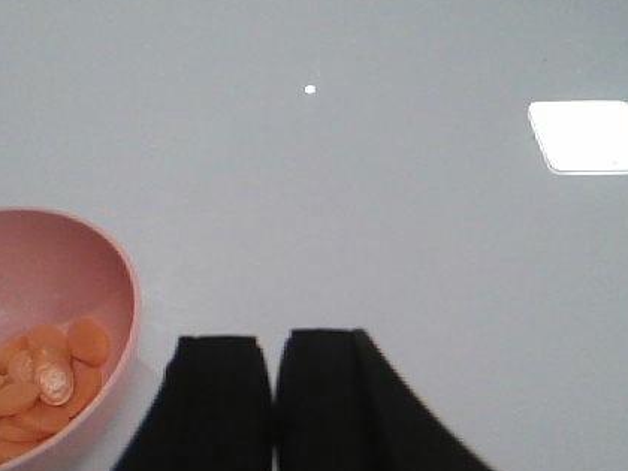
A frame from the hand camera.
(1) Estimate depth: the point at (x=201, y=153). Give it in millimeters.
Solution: 462 mm or so.
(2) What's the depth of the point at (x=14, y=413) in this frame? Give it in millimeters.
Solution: 313 mm or so.
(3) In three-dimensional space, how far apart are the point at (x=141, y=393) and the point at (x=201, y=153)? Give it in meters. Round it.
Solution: It comes to 0.17 m.
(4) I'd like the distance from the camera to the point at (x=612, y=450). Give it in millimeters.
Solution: 334 mm or so.
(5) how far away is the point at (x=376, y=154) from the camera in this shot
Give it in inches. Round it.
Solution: Close to 18 in.
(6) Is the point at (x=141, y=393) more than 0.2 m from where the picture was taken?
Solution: Yes
